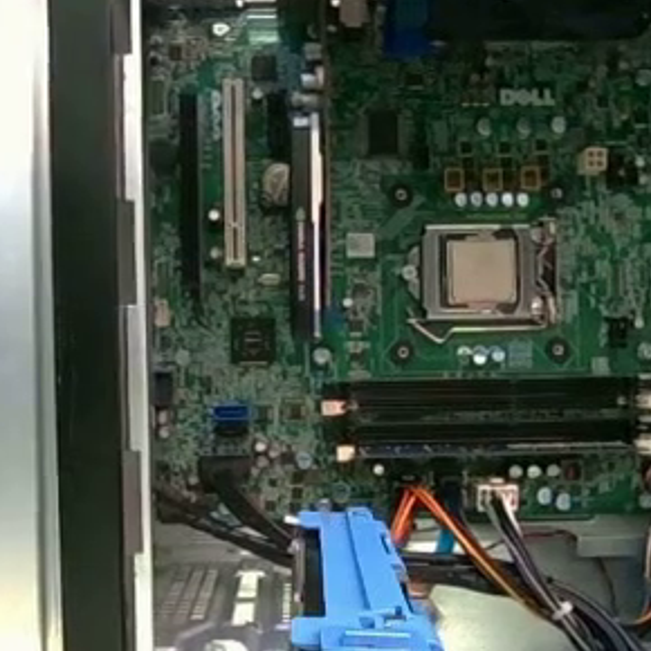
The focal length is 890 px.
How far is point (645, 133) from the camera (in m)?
0.42
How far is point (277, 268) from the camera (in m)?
0.42
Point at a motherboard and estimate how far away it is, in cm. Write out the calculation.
Pixel: (407, 279)
Opposite edges: (398, 480), (406, 56)
Span in pixels = √((406 - 398)² + (480 - 56)²) = 424 px
Real span ≈ 20.1 cm
Distance from the camera = focal length · real span / span in pixels = 890 · 20.1 / 424 = 42.2 cm
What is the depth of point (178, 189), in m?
0.42
